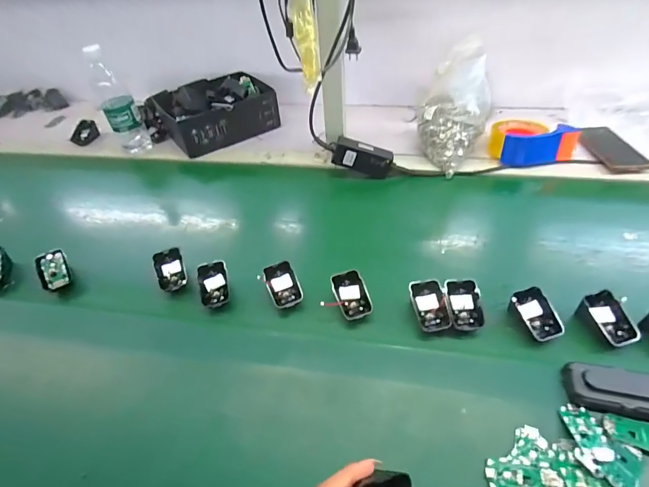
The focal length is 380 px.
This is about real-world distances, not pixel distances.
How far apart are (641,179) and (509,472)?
0.63 metres

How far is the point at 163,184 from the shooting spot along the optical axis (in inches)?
38.07

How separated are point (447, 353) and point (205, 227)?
1.492 feet

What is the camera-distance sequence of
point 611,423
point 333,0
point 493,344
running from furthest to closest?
point 333,0 > point 493,344 > point 611,423

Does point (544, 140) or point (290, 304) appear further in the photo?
point (544, 140)

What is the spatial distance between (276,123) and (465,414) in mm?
744

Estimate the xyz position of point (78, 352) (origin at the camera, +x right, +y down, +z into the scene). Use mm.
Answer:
(-343, 152, 523)

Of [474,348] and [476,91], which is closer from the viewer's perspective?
[474,348]

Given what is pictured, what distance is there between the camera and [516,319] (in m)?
0.52

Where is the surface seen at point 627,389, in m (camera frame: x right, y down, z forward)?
(0.334, 0.160, 0.413)

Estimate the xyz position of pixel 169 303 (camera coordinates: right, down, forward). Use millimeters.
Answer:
(-239, 92, 577)

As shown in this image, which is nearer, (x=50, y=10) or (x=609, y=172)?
(x=609, y=172)

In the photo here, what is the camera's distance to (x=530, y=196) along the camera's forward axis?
734 mm

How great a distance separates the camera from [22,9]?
39.75 inches

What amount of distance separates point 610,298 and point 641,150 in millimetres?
434

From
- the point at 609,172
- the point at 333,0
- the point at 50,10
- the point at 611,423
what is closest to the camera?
the point at 611,423

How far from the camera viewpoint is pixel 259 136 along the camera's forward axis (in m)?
0.90

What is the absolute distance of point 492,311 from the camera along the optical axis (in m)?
0.54

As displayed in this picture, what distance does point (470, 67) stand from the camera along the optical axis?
2.072 feet

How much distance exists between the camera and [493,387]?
1.472ft

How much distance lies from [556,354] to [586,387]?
2.17 inches

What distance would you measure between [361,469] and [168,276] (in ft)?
1.36

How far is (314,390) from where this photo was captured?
1.555 feet
